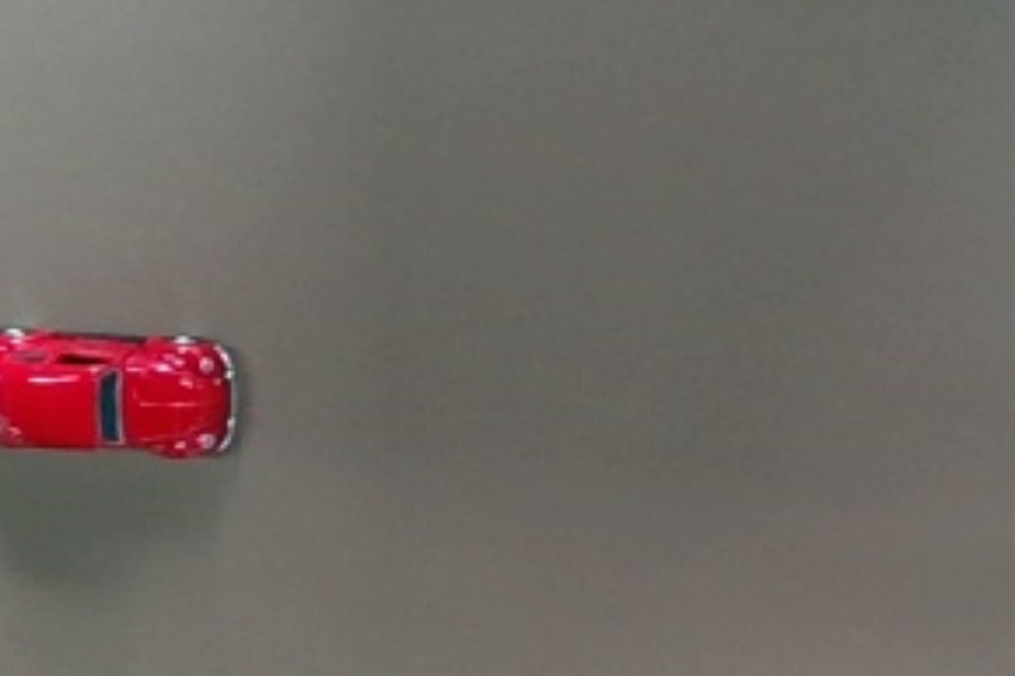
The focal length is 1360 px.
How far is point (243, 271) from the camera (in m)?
0.491
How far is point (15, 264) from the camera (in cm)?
49.2
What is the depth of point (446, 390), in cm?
49.8
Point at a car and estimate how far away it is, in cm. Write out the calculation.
Position in the image: (71, 390)
Endpoints: (88, 449), (95, 333)
Apparent size = √((95 - 88)² + (449 - 333)²) = 116 px
True size ≈ 4.2 cm
Depth = focal length × true size / apparent size = 1360 × 4.2 / 116 = 49.2 cm
